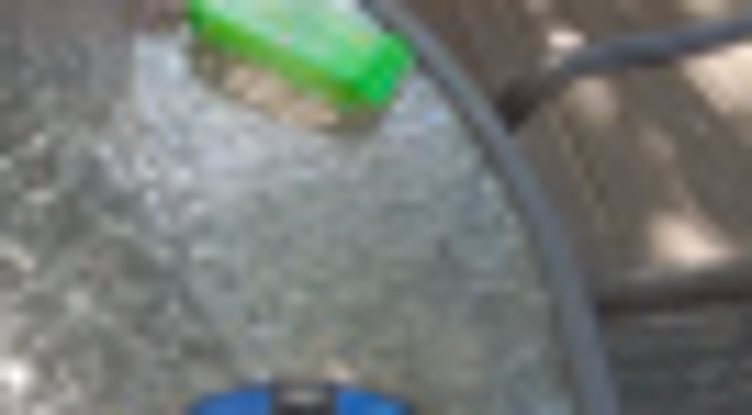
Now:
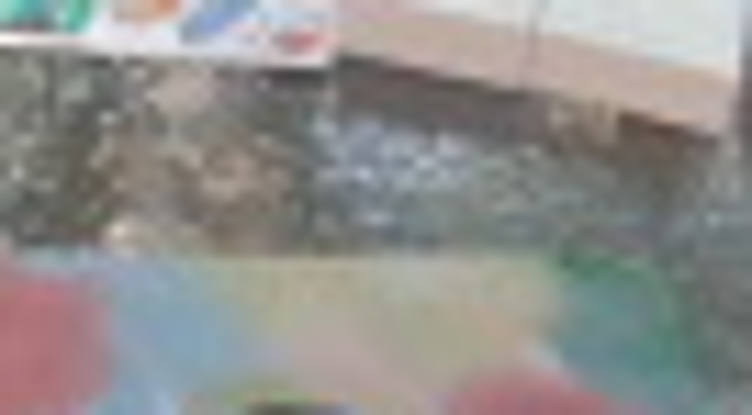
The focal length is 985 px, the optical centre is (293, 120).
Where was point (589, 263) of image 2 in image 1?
out of view
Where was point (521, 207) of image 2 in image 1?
out of view
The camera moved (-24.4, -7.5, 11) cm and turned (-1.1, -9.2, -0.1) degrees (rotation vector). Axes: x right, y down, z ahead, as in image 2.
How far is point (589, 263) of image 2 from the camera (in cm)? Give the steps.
In image 1: out of view, so can't triangulate
Depth ≈ 29.4 cm
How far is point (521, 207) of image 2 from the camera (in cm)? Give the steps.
In image 1: out of view, so can't triangulate
Depth ≈ 31.2 cm
